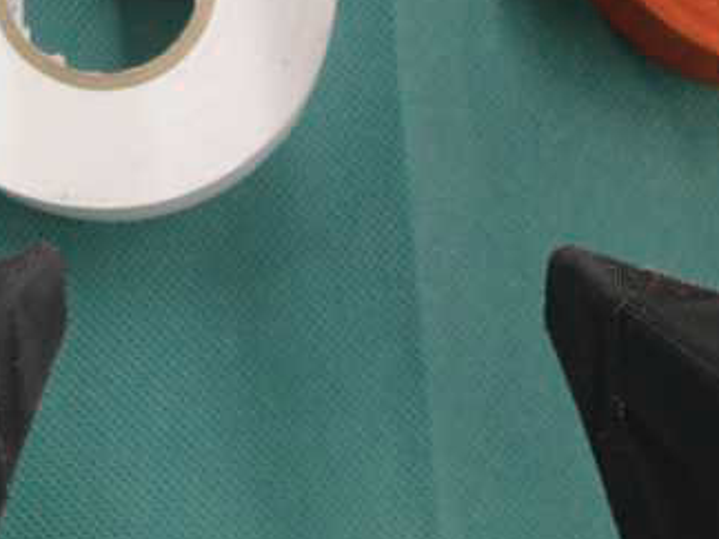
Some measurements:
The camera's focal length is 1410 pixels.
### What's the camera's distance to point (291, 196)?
9.6 inches.

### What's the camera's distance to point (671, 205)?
9.9 inches.

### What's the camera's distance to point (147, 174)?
8.8 inches.

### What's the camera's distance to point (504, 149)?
9.8 inches.

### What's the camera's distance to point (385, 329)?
9.6 inches.

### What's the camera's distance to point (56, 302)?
6.4 inches.

